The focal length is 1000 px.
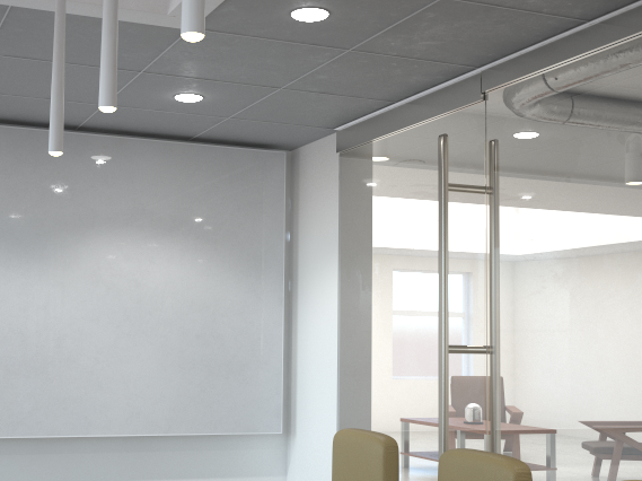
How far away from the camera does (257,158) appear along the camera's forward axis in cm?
877

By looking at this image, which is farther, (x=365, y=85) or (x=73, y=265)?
(x=73, y=265)

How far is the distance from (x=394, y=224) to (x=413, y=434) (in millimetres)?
1508

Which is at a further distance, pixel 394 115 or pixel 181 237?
pixel 181 237

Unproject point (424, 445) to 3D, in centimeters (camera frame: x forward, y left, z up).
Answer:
(684, -70, -138)

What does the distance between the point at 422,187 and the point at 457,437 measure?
172cm

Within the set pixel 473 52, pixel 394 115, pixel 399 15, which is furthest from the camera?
pixel 394 115

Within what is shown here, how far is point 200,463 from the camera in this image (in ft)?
27.9

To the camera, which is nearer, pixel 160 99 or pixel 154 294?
pixel 160 99

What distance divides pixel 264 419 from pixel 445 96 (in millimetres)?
3325

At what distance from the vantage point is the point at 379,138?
300 inches

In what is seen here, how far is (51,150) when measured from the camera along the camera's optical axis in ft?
15.3

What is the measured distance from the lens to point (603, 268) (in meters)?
5.41

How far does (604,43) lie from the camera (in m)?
5.47

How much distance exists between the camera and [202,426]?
27.3ft

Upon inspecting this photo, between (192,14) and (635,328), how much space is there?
3.21m

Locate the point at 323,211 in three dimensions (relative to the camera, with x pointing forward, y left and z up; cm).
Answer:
(849, -1, 24)

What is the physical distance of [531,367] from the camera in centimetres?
588

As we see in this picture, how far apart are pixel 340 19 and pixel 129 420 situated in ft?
13.3

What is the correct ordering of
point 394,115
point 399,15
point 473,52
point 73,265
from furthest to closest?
point 73,265 → point 394,115 → point 473,52 → point 399,15

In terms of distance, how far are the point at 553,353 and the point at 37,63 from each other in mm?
3607

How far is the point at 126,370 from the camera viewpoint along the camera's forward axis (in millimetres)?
8074

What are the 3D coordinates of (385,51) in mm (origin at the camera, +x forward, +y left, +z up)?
(6072, -380, 1131)
